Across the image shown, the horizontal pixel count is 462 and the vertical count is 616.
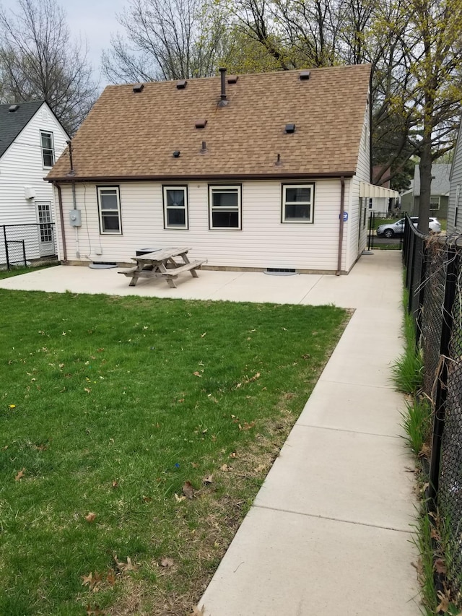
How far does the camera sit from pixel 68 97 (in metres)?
32.0

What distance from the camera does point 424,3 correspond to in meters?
17.6

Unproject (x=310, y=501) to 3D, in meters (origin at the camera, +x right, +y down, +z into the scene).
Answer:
(0.54, 1.31, 3.26)

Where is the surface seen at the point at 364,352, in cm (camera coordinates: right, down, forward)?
(181, 60, 654)

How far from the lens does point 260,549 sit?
2793 mm

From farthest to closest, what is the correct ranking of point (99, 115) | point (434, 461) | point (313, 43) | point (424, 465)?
point (313, 43) → point (99, 115) → point (424, 465) → point (434, 461)

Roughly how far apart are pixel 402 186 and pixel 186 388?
57070 mm

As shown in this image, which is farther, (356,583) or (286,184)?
(286,184)

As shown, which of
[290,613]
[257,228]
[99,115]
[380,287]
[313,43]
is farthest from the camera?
[313,43]

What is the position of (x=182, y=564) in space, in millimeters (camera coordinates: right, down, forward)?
(-269, 1437, 2695)

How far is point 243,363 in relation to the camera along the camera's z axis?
5945 millimetres

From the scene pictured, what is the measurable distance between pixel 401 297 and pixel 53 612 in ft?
29.7

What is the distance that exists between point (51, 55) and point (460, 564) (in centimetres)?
3519

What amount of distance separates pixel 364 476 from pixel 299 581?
120cm

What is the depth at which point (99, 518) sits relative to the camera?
3090 millimetres

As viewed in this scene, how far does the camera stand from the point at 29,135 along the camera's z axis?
755 inches

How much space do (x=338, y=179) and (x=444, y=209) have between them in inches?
1359

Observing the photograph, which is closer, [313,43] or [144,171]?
[144,171]

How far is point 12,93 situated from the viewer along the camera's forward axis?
106ft

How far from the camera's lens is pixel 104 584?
2.55m

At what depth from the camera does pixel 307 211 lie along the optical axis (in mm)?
13172

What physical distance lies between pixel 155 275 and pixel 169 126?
6.19 metres

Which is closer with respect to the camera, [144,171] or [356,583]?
[356,583]
